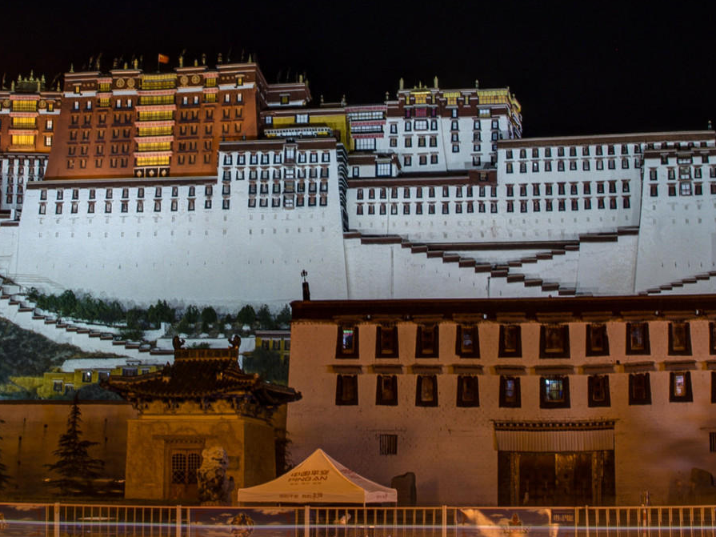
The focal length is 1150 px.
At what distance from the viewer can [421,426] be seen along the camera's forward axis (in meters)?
40.2

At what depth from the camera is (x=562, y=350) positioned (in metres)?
40.3

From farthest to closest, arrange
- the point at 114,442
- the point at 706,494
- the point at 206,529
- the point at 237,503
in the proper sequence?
the point at 114,442 → the point at 706,494 → the point at 237,503 → the point at 206,529

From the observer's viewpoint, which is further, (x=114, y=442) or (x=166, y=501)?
(x=114, y=442)

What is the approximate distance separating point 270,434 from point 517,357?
925 centimetres

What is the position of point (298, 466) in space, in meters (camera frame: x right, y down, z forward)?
(-1.48, 4.85, 28.16)

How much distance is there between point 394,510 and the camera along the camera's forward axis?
2426 centimetres

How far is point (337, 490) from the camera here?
2749 cm

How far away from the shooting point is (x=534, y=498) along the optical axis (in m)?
39.6

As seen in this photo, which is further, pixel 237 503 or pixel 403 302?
pixel 403 302

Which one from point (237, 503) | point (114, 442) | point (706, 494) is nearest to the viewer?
point (237, 503)

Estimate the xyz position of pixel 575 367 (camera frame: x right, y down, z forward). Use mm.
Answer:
(7403, 3391, 40227)

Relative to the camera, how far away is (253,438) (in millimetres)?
34953

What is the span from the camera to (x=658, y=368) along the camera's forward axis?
3958 centimetres

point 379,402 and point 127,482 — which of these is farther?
point 379,402

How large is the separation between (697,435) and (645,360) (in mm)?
2899

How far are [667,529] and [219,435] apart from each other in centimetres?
1449

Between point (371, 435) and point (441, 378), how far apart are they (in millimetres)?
3146

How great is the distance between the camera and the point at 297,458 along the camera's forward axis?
3973 cm

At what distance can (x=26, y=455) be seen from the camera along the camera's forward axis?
1770 inches

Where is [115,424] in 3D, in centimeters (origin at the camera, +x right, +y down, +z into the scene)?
(-935, 603, 4380)

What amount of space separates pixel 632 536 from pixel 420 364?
56.3 ft

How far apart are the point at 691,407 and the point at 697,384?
79 cm
